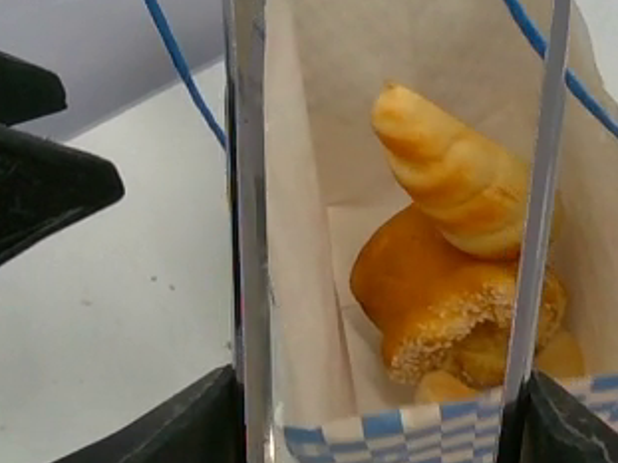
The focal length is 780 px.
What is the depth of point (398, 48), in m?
0.432
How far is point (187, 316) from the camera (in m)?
0.566
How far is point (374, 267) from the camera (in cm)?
45.2
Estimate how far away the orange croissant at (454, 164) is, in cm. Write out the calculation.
Real size ≈ 4.5 cm
Endpoints: (425, 211), (475, 132)
Size in the image = sqrt((475 - 425)^2 + (211 - 132)^2) = 93 px
Depth = focal length * real size / size in the image = 780 * 4.5 / 93 = 37.7 cm
